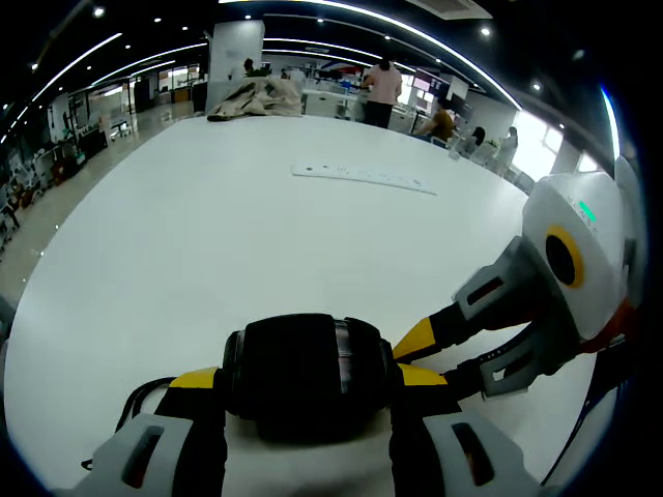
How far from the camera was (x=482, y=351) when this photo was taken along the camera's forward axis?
169 millimetres

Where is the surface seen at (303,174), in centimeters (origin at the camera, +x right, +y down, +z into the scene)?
(-2.5, -14.5, 34.2)

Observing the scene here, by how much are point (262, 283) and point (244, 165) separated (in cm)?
25.8

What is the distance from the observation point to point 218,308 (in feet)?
0.545

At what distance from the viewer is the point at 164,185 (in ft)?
0.914

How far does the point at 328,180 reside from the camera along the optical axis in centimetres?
34.3

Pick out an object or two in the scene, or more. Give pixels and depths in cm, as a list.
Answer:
- black tape measure case (310, 358): 6.8 cm

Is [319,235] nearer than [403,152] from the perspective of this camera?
Yes

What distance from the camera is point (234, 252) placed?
20.9 centimetres

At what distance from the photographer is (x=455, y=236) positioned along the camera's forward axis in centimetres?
30.2

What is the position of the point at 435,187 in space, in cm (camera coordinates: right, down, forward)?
(26.8, -17.0, 42.9)

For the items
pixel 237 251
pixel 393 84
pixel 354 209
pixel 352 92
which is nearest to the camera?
pixel 237 251

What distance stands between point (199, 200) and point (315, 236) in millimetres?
169

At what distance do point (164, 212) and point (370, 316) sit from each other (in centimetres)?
27.8

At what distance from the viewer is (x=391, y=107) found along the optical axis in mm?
2192

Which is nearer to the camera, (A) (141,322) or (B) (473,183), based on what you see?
(A) (141,322)

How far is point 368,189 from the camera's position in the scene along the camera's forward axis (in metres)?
0.344

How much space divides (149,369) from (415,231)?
0.340m
